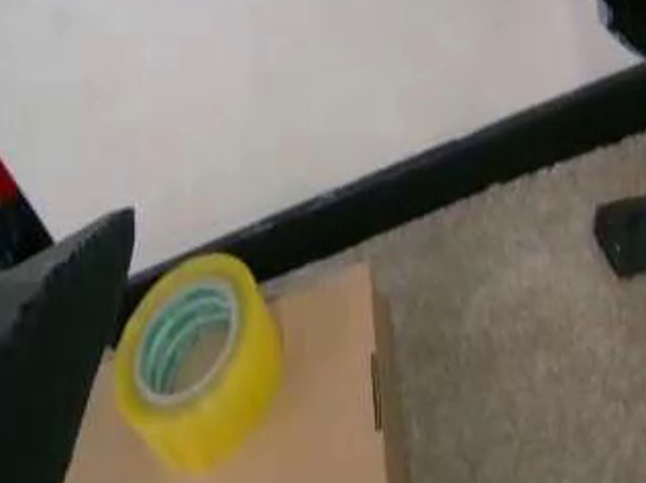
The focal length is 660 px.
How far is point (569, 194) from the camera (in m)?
0.562
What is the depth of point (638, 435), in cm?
44.2
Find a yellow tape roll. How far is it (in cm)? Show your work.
Position in the image: (190, 394)
Opposite edges: (142, 302), (259, 419)
Span in the image = sqrt((259 - 142)^2 + (419 - 302)^2) = 165 px
Physical span ≈ 12.2 cm
Depth = focal length * physical span / span in the image = 660 * 12.2 / 165 = 48.8 cm
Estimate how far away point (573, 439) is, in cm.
45.6
